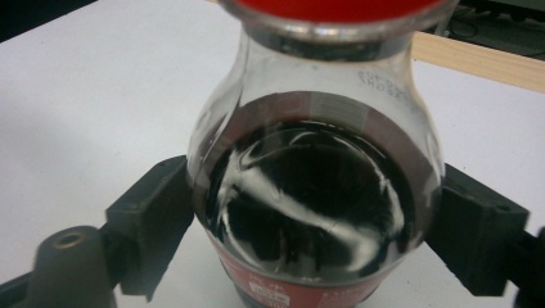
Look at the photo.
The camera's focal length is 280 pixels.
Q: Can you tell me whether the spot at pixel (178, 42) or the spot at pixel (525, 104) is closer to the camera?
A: The spot at pixel (178, 42) and the spot at pixel (525, 104) differ in depth, and the closer of them is the spot at pixel (525, 104).
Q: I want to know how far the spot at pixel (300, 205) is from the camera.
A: The z-distance from the camera to the spot at pixel (300, 205) is 6.3 centimeters.
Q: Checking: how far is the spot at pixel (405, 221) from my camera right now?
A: Measured from the camera, the spot at pixel (405, 221) is 6.7 centimeters away.
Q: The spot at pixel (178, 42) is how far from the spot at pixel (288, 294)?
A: Going straight from the spot at pixel (288, 294) to the spot at pixel (178, 42) covers 31.2 centimeters.
